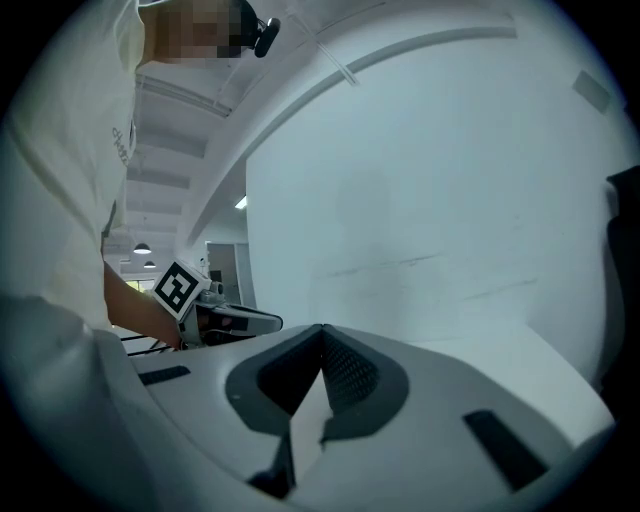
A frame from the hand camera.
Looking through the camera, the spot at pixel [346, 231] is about 60 centimetres away.
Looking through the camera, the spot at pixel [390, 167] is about 48 centimetres away.
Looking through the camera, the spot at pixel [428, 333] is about 41 centimetres away.
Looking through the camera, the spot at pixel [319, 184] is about 67 centimetres away.
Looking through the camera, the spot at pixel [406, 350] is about 7 centimetres away.
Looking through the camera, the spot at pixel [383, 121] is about 48 centimetres away.
